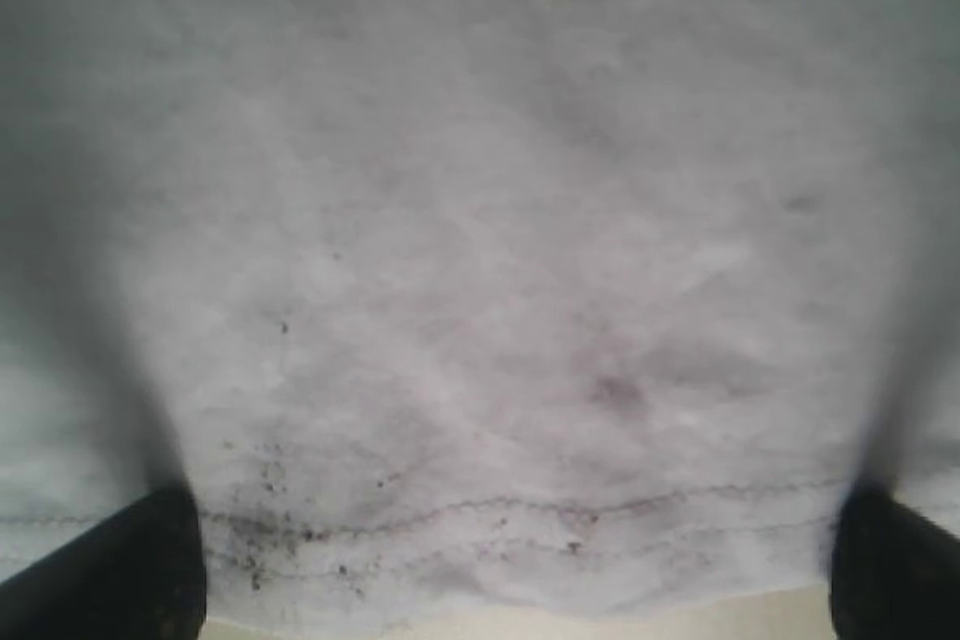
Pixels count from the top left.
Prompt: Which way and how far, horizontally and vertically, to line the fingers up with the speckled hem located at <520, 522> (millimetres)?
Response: Left 1 millimeter; up 3 millimeters

